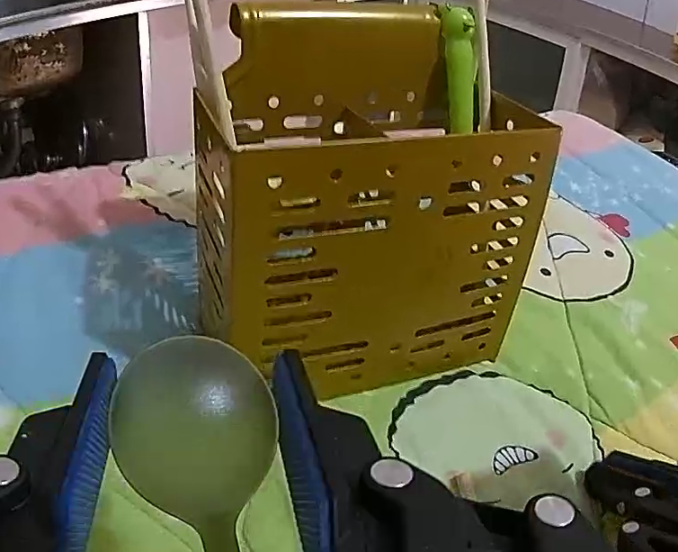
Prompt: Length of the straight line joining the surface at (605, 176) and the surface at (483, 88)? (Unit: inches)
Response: 10.7

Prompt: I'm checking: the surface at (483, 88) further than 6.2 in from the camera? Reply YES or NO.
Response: YES

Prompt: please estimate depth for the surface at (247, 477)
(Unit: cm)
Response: 10.6

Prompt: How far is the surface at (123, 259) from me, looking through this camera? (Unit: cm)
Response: 30.7

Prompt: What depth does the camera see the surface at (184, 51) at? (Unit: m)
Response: 1.091

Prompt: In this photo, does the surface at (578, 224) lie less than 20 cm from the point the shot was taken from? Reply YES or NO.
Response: NO

